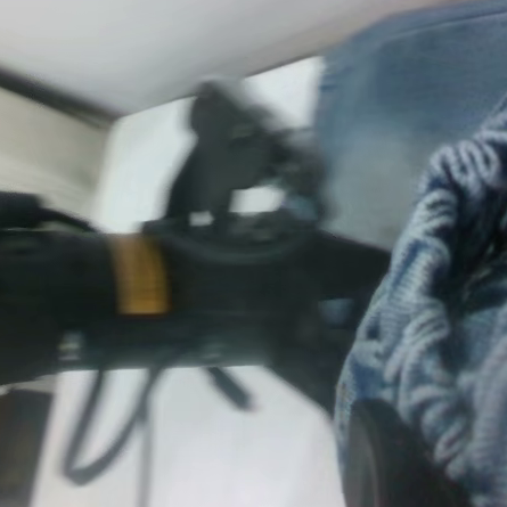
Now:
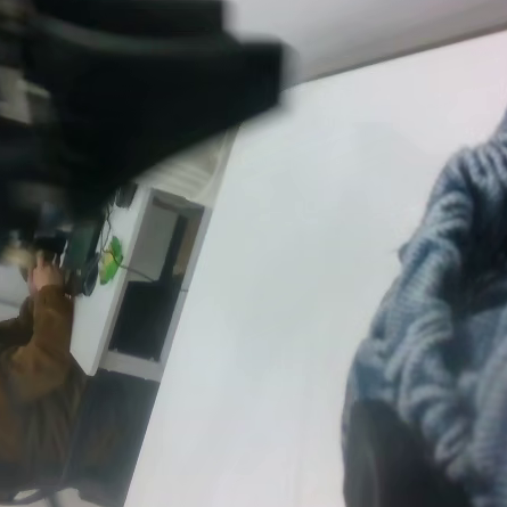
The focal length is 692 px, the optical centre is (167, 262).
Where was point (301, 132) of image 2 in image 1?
[166, 149]
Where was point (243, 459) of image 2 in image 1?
[124, 455]
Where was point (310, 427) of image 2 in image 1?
[177, 418]
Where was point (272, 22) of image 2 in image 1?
[134, 48]
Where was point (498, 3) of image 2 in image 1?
[318, 32]
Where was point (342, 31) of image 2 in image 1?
[196, 56]
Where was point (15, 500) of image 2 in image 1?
out of view
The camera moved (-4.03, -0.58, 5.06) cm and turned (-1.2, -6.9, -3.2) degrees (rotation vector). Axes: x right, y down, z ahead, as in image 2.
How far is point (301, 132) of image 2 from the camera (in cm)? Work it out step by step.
In image 1: (166, 149)
Lens distortion: small
Without the rotation = (166, 149) rotated by (1.2, 6.9, 3.2) degrees = (257, 136)
Shift in x = 257 − 301 = -44 px
Pixels from centre = 257 − 167 = 90 px
Depth = (focal length × move right − pixels from centre × move ahead) ÷ shift = (692 × (-4.03) − 90 × 5.06) ÷ (-44) = (-2788.76 − 455.4) ÷ (-44) = -3244.16 ÷ (-44) = 73.7 cm
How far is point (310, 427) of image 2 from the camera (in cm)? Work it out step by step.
In image 1: (177, 418)
Lens distortion: small
Without the rotation = (177, 418) rotated by (1.2, 6.9, 3.2) degrees = (252, 407)
Shift in x = 252 − 310 = -58 px
Pixels from centre = 252 − 167 = 85 px
Depth = (focal length × move right − pixels from centre × move ahead) ÷ shift = (692 × (-4.03) − 85 × 5.06) ÷ (-58) = (-2788.76 − 430.1) ÷ (-58) = -3218.86 ÷ (-58) = 55.5 cm
